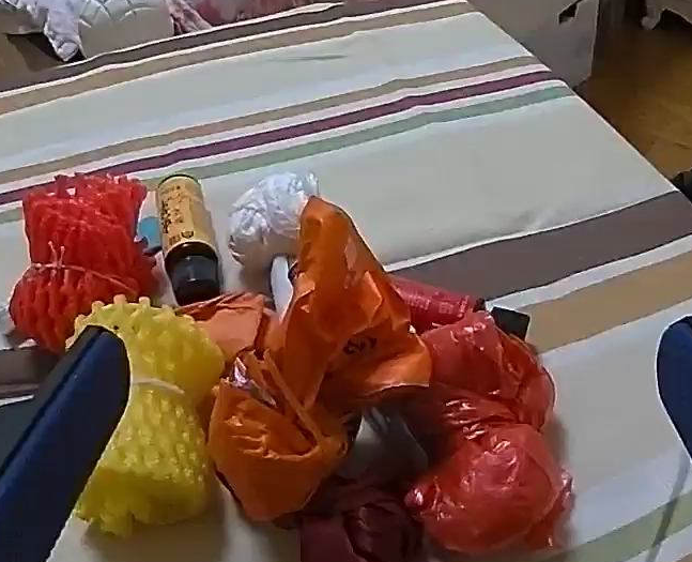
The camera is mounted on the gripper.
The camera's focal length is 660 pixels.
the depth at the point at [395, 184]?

Roughly 12.4 inches from the viewpoint.

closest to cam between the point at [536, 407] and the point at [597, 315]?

That would be the point at [536, 407].

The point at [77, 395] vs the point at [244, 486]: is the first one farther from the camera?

no

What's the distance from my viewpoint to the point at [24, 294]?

The point at [24, 294] sits about 9.3 inches away.

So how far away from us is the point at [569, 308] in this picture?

Somewhere near 10.0 inches.

